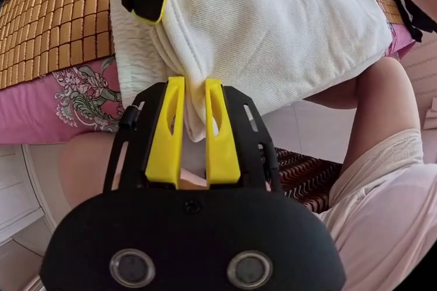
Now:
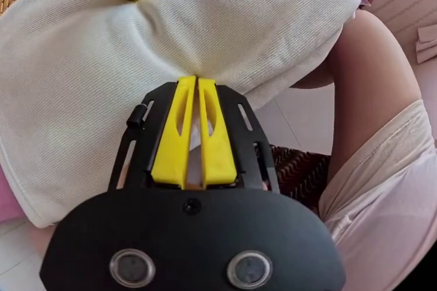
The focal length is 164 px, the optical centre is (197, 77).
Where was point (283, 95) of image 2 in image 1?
[303, 112]
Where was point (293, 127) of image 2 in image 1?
[302, 144]
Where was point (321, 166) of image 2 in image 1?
[332, 169]
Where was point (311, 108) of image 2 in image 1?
[322, 133]
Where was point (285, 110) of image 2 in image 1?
[301, 126]
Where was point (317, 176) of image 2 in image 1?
[328, 175]
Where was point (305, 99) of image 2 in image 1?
[319, 123]
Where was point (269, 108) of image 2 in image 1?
[288, 119]
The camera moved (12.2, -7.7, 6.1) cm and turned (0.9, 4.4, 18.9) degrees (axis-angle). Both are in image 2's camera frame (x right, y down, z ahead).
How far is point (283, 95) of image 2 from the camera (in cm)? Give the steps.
Same point in image 1: (303, 112)
Lens distortion: too large to triangulate
Depth by eye ≈ 79.8 cm
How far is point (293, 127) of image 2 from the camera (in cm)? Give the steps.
Same point in image 1: (302, 144)
Lens distortion: too large to triangulate
Depth by eye ≈ 75.4 cm
